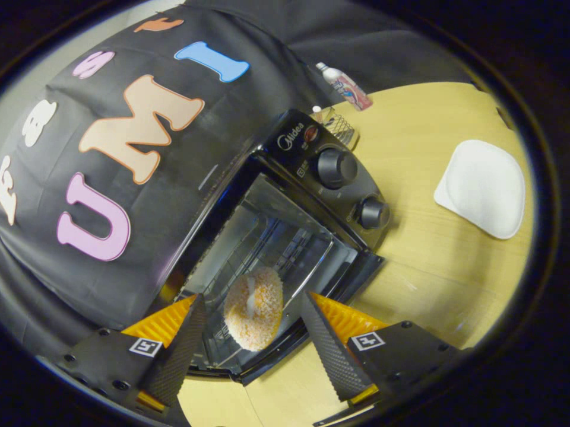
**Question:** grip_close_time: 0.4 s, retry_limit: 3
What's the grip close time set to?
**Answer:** 0.4 s

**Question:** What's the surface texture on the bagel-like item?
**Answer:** rough and speckled

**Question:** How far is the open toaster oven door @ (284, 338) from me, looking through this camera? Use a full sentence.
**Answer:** The z-distance from the camera to the open toaster oven door @ (284, 338) is 18.6 cm.

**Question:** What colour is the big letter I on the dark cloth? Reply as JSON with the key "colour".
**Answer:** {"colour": "blue"}

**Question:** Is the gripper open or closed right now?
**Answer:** The gripper is open.

